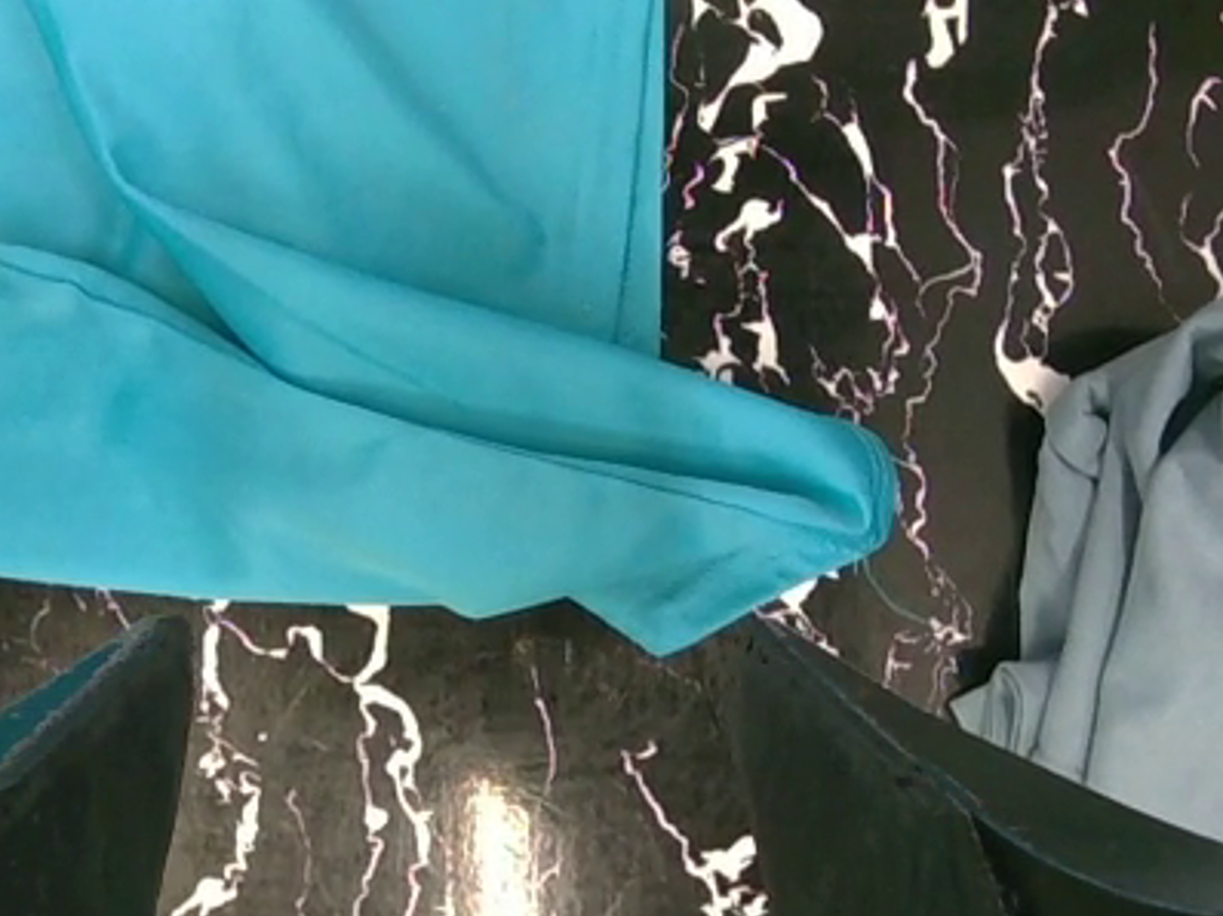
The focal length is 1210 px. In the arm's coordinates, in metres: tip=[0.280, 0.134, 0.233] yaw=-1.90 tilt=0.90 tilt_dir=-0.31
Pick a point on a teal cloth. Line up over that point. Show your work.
Teal cloth: at (127, 296)
Going straight down, the gripper lands at: (483, 579)
Offset right in the picture ≈ -0.102 m
Offset up in the picture ≈ 0.081 m
Picture right, in the arm's axes = (cos(yaw), sin(yaw)) = (cos(-1.90), sin(-1.90)) = (-0.323, -0.946)
Picture up, in the arm's axes = (-sin(yaw), cos(yaw)) = (0.946, -0.323)
Move = offset right * picture right + offset up * picture up = -0.102 * (-0.323, -0.946) + 0.081 * (0.946, -0.323) = (0.110, 0.070) m
Goal = tip + move = (0.280, 0.134) + (0.110, 0.070) = (0.390, 0.204) m
Distance to move = sqrt(0.110^2 + 0.070^2) = 0.130 m
Lined up to begin with (within 0.02 m)? 0.130 >= 0.02, so no
